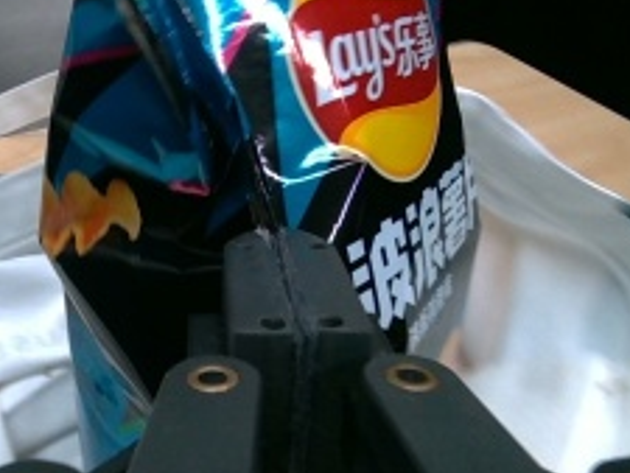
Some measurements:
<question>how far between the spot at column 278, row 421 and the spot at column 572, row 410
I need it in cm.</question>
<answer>17.3 centimetres</answer>
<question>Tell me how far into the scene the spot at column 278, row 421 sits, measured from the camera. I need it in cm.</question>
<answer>8.2 centimetres</answer>
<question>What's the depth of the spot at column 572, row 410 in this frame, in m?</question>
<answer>0.224 metres</answer>
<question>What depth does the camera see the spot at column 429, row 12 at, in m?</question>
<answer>0.164 metres</answer>
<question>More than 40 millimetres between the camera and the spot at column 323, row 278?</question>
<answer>yes</answer>
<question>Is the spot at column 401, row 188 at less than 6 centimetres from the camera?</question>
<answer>no</answer>
